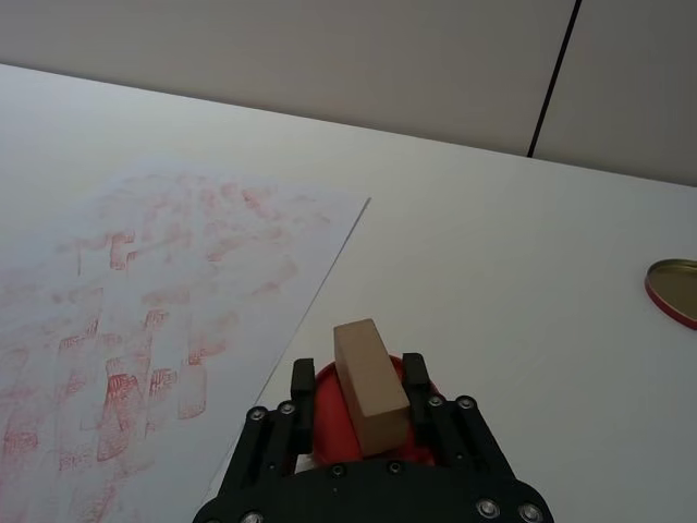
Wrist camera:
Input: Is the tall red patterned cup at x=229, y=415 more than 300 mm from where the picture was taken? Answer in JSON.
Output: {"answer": null}
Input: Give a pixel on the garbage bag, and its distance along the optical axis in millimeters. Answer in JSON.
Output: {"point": null, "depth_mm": null}
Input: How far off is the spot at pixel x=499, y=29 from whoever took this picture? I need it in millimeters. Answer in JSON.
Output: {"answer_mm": 344}
